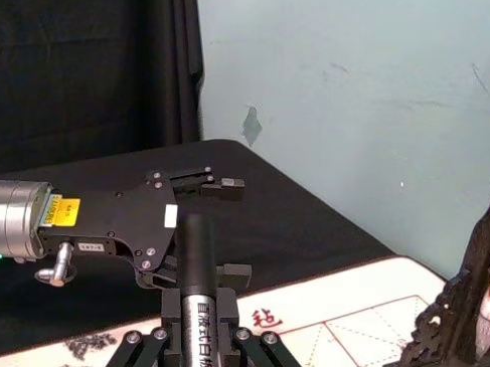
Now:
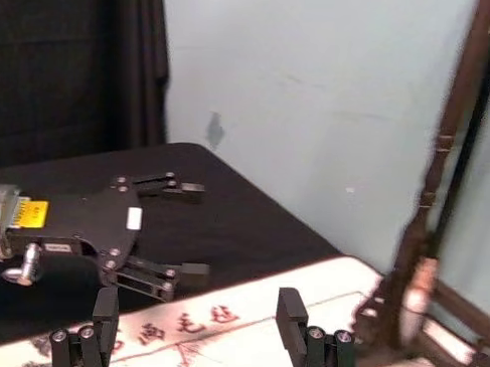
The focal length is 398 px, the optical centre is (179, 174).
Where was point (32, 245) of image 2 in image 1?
[65, 245]
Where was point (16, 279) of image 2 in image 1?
[48, 279]
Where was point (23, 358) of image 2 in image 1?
[58, 361]
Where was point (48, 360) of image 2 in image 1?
[83, 364]
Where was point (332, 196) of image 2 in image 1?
[382, 192]
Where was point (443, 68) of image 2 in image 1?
out of view
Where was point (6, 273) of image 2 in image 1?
[39, 274]
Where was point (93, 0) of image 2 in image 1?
out of view
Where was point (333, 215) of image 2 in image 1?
[383, 212]
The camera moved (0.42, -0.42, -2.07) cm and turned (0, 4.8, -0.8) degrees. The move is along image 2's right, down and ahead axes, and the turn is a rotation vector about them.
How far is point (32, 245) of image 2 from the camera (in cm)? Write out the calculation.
Match in image 1: (65, 245)
Lens distortion: small
With the camera's turn undone = (65, 245) rotated by (0, -4.8, 0.8) degrees = (27, 245)
Shift in x = 27 - 32 = -5 px, too small to triangulate
Depth by eye ≈ 29.2 cm
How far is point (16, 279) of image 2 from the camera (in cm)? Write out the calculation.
Match in image 1: (48, 279)
Lens distortion: small
With the camera's turn undone = (48, 279) rotated by (0, -4.8, 0.8) degrees = (8, 280)
Shift in x = 8 - 16 = -8 px, too small to triangulate
Depth by eye ≈ 27.9 cm
